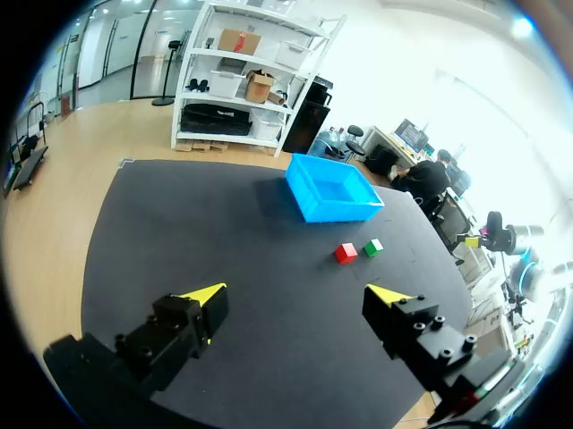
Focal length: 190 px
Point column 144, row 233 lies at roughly twenty-three centimetres from the camera.
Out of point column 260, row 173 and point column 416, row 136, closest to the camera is point column 260, row 173.
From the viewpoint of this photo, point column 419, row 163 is one hundred sixty-eight centimetres away.
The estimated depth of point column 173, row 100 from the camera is one hundred ninety-three centimetres.
